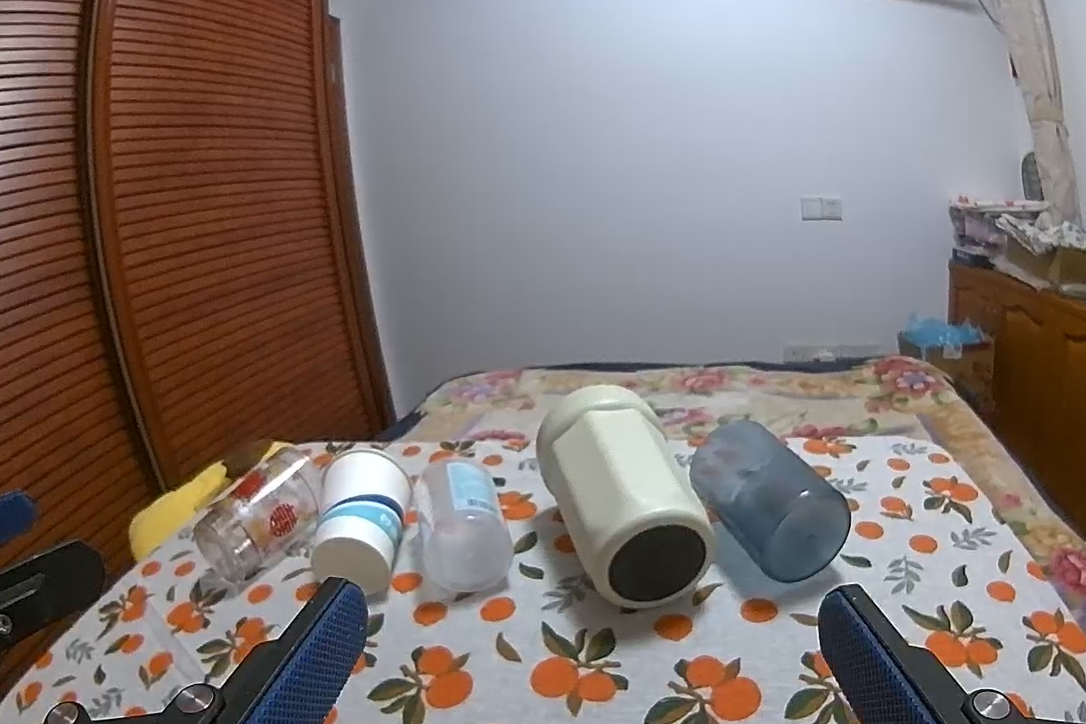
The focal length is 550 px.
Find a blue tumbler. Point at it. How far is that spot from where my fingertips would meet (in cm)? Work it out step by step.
Where the fingertips would meet: pixel (596, 577), depth ≈ 12.9 cm
Blue tumbler: pixel (778, 509), depth ≈ 28.4 cm
Forward = object depth - fingertip depth = 28.4 - 12.9 = 15.5 cm
Right of the fingertips ≈ 10.0 cm
Down from the fingertips ≈ 0.9 cm
Total distance = √(forward² + right² + down²) = √(15.5² + 10.0² + 0.9²) = 18.5 cm
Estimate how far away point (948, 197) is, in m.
1.821
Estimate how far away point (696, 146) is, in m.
1.941
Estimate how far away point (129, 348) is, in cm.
65.3
